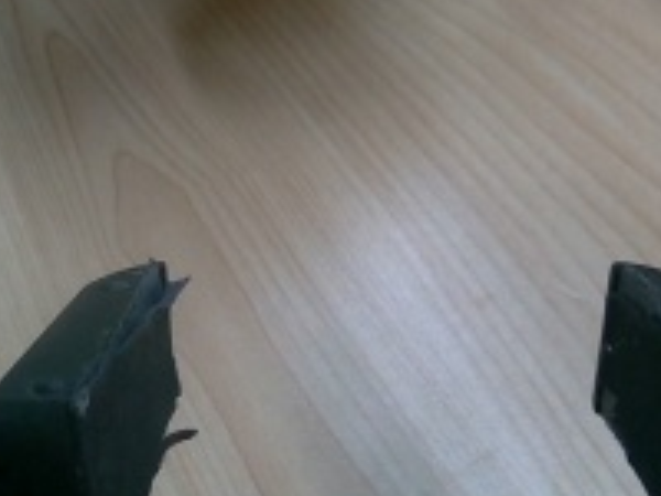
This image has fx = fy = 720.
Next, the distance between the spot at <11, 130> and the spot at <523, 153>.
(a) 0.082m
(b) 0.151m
(b)
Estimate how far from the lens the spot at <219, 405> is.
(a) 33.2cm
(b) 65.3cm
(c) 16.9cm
(c)
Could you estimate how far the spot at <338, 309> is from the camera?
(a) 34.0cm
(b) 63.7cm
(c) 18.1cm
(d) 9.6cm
(c)
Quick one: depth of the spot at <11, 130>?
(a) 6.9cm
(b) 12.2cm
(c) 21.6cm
(c)
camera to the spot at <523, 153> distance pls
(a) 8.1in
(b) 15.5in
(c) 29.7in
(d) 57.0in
(a)
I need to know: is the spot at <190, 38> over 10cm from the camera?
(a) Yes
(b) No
(a)
